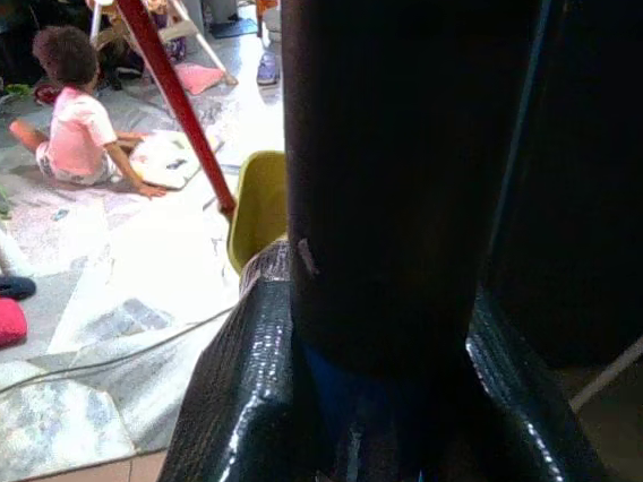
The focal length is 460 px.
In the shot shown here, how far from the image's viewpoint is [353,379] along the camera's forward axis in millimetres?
60

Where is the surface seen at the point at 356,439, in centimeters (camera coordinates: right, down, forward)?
(0.5, 2.8, 6.5)

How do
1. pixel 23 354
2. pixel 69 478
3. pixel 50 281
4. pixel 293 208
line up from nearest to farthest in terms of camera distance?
pixel 293 208 < pixel 69 478 < pixel 23 354 < pixel 50 281

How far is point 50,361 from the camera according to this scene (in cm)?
104.3

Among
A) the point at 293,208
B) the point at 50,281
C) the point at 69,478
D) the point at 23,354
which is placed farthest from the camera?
the point at 50,281

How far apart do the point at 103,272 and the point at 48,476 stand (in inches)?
22.43

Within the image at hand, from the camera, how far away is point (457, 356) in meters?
0.062

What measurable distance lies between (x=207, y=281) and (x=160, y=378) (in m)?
0.306

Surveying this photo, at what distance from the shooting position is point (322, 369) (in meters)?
0.061

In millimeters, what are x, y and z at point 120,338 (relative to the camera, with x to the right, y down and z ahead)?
(-482, 234, 1085)

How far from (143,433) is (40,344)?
1.298 ft

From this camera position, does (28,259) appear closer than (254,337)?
No

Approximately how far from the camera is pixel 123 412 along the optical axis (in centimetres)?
93.7

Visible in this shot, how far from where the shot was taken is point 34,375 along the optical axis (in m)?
1.014

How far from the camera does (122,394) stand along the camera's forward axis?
3.180ft

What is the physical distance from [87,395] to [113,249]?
51.2 cm

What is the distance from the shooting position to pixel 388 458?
6.7 cm

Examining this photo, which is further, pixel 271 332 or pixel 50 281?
pixel 50 281

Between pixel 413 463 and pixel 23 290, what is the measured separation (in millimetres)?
1394

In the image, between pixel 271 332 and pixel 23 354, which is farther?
pixel 23 354

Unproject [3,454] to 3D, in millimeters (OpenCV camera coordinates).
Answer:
(-617, 415, 878)

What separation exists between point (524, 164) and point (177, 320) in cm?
84.9

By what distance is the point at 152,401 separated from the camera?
952 millimetres
